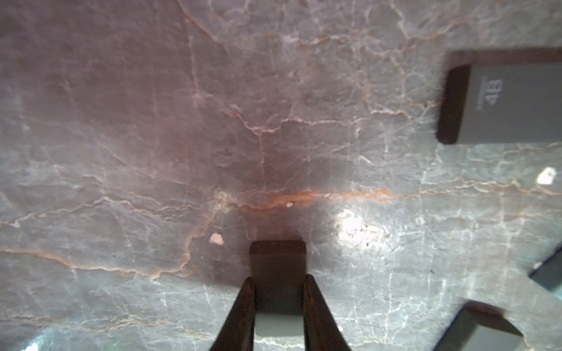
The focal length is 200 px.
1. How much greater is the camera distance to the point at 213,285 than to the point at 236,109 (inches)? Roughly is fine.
1
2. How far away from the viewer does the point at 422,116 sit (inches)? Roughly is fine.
3
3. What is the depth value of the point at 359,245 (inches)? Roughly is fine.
4
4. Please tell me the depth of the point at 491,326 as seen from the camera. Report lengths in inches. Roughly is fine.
4
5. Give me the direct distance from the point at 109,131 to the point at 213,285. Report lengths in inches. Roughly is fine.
3
